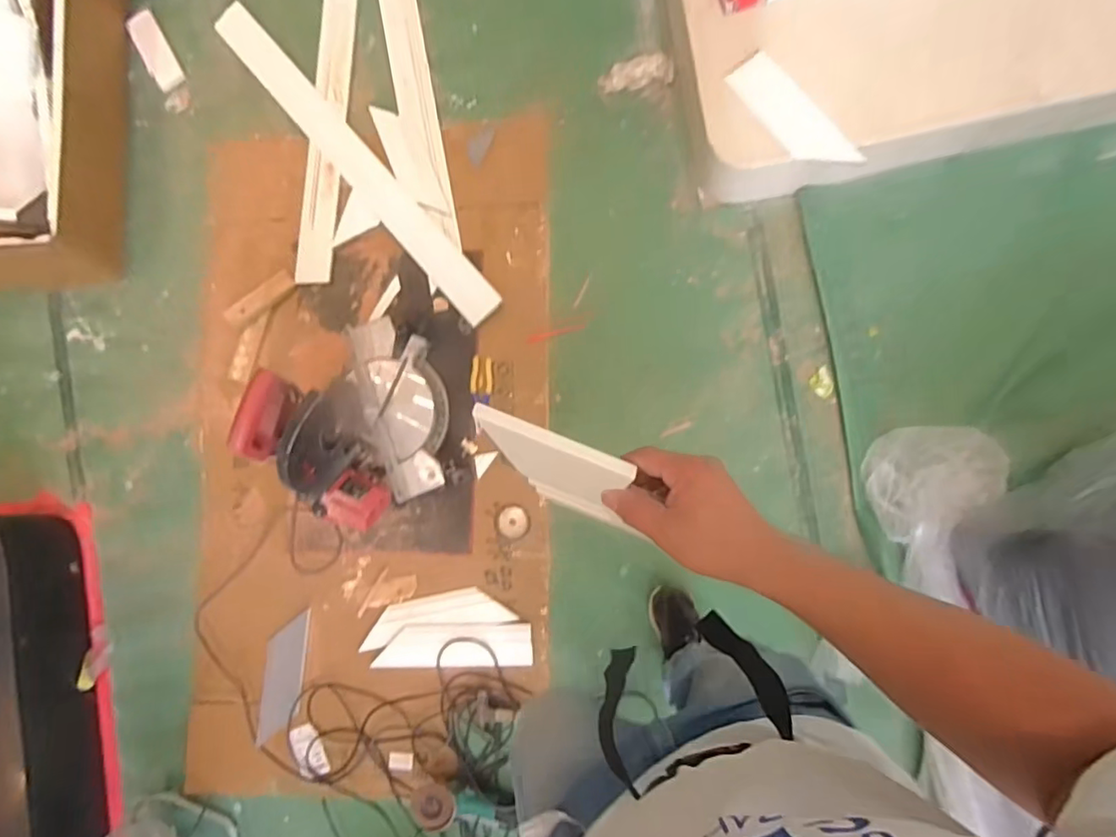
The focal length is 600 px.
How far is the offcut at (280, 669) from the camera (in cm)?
157.9
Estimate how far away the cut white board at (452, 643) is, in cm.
152.1
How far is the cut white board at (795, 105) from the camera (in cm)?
133.2
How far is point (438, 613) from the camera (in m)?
1.528
